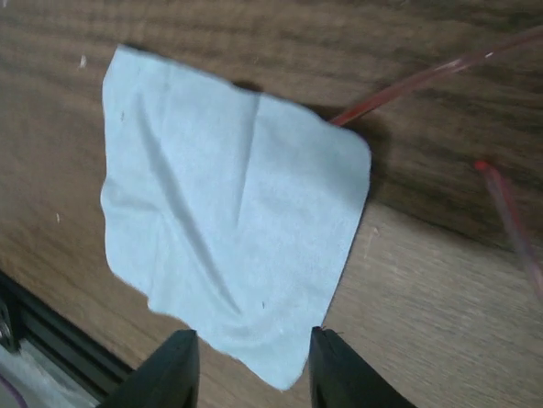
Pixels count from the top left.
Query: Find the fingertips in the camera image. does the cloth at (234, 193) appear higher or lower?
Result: Higher.
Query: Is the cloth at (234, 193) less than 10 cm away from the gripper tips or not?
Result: Yes.
